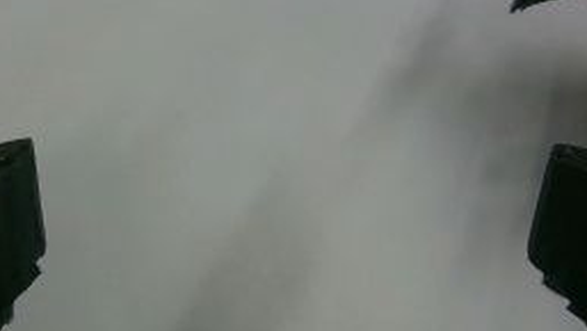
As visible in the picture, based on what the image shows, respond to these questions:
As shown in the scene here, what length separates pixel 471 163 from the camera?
0.276 m

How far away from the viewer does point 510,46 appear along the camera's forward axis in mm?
334

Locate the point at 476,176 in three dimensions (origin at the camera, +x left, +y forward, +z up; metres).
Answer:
(-0.095, 0.272, -0.006)

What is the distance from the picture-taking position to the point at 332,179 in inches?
9.83

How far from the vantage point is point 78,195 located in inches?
8.33

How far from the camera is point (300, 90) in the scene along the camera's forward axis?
0.273 m

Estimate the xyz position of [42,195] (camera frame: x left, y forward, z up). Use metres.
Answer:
(0.110, 0.207, -0.013)

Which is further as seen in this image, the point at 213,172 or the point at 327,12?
the point at 327,12

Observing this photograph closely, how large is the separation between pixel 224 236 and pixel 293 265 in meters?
0.033

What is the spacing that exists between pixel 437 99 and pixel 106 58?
0.187 meters

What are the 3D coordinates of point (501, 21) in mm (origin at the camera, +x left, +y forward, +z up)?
(-139, 345, 97)

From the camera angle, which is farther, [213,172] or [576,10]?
[576,10]

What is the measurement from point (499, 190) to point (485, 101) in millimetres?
60

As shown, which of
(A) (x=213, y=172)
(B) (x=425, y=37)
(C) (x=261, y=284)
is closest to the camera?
(C) (x=261, y=284)

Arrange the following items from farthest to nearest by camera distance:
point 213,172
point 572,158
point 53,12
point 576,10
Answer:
point 576,10 → point 53,12 → point 213,172 → point 572,158

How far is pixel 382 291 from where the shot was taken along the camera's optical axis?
0.227 m

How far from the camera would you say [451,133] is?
284mm

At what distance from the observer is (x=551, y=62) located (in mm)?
334

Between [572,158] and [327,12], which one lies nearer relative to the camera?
[572,158]

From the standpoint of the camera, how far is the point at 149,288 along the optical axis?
0.657ft

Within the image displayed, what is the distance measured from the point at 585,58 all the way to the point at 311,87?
0.197 meters
